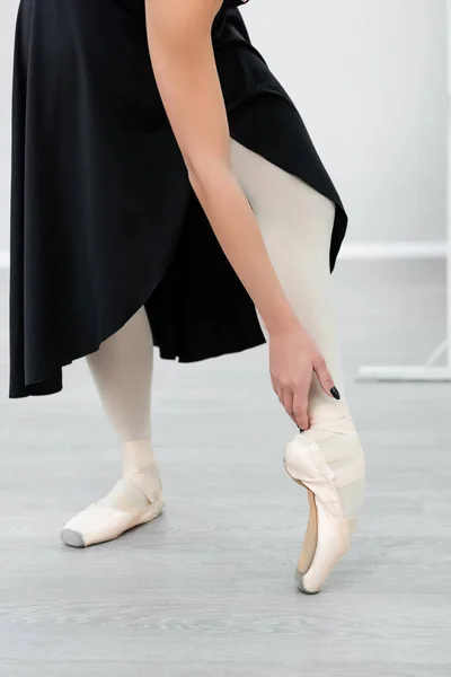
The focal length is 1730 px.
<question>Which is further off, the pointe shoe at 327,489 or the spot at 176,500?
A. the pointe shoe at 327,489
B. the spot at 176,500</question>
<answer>B. the spot at 176,500</answer>
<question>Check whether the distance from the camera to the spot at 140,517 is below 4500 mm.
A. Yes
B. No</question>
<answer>A. Yes</answer>
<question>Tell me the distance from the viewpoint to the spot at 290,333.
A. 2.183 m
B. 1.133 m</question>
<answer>A. 2.183 m</answer>
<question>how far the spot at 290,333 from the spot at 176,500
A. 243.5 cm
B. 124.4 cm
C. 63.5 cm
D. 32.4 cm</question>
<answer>C. 63.5 cm</answer>
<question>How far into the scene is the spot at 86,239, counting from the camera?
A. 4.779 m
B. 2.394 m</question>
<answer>B. 2.394 m</answer>
